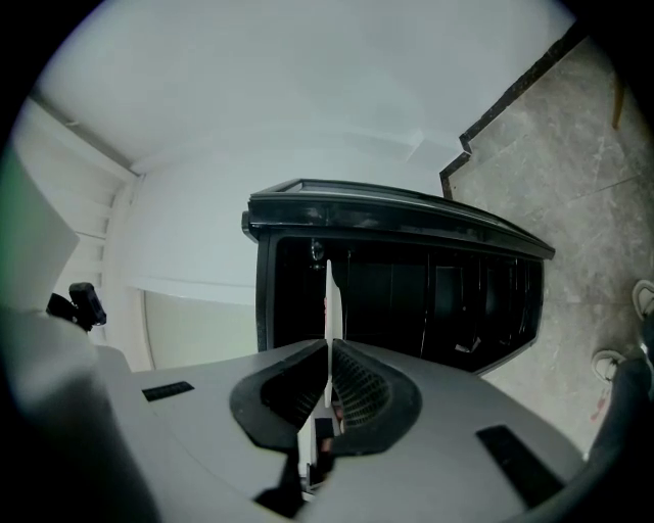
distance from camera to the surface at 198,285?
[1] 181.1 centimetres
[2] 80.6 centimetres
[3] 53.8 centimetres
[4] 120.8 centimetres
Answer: [2]
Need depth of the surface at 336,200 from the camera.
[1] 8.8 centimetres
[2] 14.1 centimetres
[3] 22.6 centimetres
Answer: [3]
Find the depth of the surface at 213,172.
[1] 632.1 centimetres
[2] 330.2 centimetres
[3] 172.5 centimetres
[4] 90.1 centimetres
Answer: [4]
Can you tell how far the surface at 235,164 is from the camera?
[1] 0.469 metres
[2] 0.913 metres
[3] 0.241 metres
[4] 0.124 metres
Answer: [2]
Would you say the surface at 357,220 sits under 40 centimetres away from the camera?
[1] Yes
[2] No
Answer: [1]
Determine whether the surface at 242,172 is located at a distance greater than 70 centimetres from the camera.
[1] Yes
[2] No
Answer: [1]
